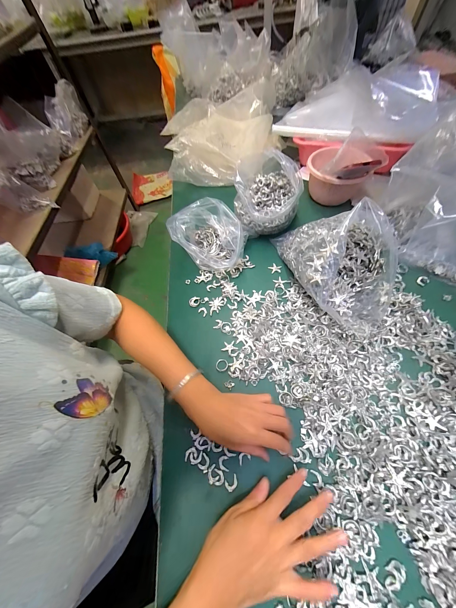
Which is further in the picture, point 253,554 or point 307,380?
point 307,380

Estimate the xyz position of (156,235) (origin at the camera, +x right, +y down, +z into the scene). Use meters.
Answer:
(-0.505, -0.484, 1.524)

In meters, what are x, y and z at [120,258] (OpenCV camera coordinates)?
(-0.686, -0.292, 1.387)

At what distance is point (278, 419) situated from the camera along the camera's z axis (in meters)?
0.28

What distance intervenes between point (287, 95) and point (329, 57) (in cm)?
14.7

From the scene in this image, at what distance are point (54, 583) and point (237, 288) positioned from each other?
398 millimetres

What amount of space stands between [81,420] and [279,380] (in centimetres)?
27.3

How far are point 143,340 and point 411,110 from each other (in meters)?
0.82

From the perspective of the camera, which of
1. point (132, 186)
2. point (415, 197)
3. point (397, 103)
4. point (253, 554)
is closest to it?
point (253, 554)

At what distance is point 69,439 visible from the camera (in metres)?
0.17

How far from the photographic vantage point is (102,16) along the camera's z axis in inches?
63.00

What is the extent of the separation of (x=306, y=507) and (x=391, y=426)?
0.17 metres

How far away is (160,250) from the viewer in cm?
153.2

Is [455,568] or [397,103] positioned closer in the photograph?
[455,568]

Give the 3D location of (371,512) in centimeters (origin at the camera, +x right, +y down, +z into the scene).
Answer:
(17.5, 25.4, 26.4)

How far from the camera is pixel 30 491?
0.15 m

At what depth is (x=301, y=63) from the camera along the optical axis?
0.69 meters

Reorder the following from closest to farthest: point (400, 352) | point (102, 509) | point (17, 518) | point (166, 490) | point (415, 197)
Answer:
point (17, 518) < point (102, 509) < point (166, 490) < point (400, 352) < point (415, 197)

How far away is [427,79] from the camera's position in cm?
58.2

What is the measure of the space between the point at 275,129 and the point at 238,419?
0.72 metres

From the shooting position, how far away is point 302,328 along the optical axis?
0.40 metres

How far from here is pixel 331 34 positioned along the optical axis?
648 millimetres

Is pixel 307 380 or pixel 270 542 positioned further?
pixel 307 380
